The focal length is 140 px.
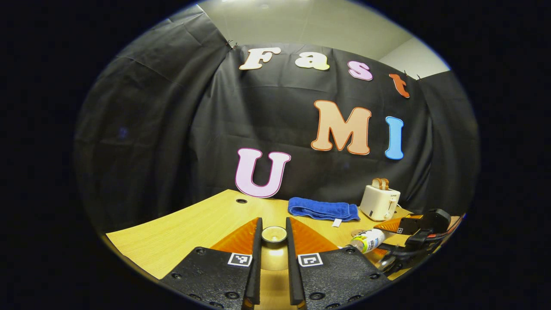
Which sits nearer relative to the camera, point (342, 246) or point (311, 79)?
point (342, 246)

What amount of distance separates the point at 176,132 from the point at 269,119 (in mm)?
583

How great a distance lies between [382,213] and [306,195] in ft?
1.543

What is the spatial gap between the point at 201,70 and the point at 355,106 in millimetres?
1122

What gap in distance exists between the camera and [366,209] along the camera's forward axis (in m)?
0.589

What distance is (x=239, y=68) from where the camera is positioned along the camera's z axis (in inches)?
35.98

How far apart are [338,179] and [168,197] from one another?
991 mm

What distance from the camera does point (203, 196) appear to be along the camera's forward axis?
74.5cm

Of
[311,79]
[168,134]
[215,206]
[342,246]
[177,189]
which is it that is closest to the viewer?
[342,246]

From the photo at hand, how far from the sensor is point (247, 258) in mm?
65

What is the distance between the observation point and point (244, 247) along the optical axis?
0.086m

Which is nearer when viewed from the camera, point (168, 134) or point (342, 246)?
point (342, 246)

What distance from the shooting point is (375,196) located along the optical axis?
53.8 cm

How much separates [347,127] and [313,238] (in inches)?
32.07

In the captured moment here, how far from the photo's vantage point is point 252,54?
0.932m

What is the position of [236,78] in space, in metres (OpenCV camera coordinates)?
(-0.309, -0.718, 0.898)

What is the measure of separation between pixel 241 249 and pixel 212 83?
1128mm

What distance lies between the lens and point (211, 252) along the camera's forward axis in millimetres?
67

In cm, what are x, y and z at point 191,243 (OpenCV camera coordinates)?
(-20.4, 23.9, 22.5)

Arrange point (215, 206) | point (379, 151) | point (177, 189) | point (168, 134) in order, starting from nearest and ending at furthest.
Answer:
point (215, 206), point (168, 134), point (177, 189), point (379, 151)

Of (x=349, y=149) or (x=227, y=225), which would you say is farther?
(x=349, y=149)

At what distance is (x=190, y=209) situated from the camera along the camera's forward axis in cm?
40.6

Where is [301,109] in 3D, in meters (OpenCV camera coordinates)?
(0.168, -0.341, 0.796)
